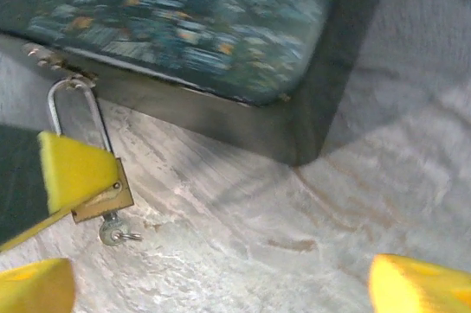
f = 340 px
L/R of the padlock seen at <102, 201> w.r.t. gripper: left
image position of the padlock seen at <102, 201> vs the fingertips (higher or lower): higher
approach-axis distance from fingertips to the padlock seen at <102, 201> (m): 0.069
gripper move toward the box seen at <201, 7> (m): 0.007 to the left; 0.065 up; 0.060 forward
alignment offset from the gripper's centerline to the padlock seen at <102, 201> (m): 0.058 to the left; 0.024 down
